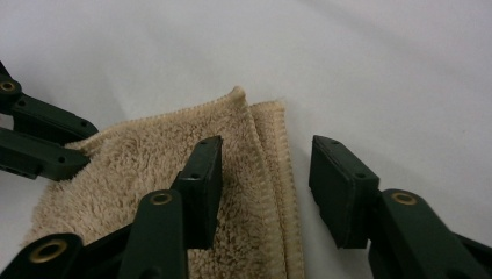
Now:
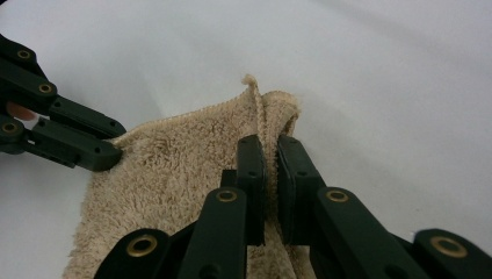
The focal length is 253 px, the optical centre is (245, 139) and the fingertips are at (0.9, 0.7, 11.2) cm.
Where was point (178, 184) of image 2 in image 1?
[143, 186]
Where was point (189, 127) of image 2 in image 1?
[163, 128]
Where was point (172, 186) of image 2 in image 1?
[136, 188]
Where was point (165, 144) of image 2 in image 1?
[134, 144]
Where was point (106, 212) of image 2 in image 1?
[60, 217]
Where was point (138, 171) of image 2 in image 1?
[102, 172]
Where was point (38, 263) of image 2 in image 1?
out of view
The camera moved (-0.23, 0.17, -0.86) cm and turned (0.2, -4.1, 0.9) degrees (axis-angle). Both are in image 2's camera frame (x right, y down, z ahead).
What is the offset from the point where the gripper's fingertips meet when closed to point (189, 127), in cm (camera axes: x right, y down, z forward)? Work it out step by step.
Same point in image 1: (163, 128)
Lens distortion: small
Corrected for the turn = (163, 128) rotated by (-0.2, 4.1, -0.9) degrees = (182, 130)
Parallax in x = 182 − 189 = -7 px, too small to triangulate
Estimated depth ≈ 13.0 cm
Right of the camera = (x − centre x) × depth ÷ focal length = (189 − 245) × 13.0 ÷ 253 = -2.9 cm
Down from the camera = (y − centre y) × depth ÷ focal length = (127 − 139) × 13.0 ÷ 253 = -0.6 cm
Offset = (right, down, depth) − fingertips = (-2.9, -0.6, 13.0) − (0.9, 0.7, 11.2) = (-3.8, -1.3, 1.8) cm
Is that point where the fingertips would close? no
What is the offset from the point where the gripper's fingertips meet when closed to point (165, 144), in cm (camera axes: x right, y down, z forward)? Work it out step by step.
Same point in image 1: (134, 144)
Lens distortion: small
Corrected for the turn = (134, 144) rotated by (-0.2, 4.1, -0.9) degrees = (155, 146)
Parallax in x = 155 − 165 = -10 px
Pixels from centre = 155 − 245 = -90 px
Depth = (focal length × move right − pixels from centre × move ahead) ÷ parallax = (253 × (-0.23) − (-90) × (-0.86)) ÷ (-10) = (-58.19 − 77.4) ÷ (-10) = -135.59 ÷ (-10) = 13.6 cm
Right of the camera = (x − centre x) × depth ÷ focal length = (165 − 245) × 13.6 ÷ 253 = -4.3 cm
Down from the camera = (y − centre y) × depth ÷ focal length = (144 − 139) × 13.6 ÷ 253 = 0.3 cm
Offset = (right, down, depth) − fingertips = (-4.3, 0.3, 13.6) − (0.9, 0.7, 11.2) = (-5.2, -0.4, 2.4) cm
Is that point where the fingertips would close? no
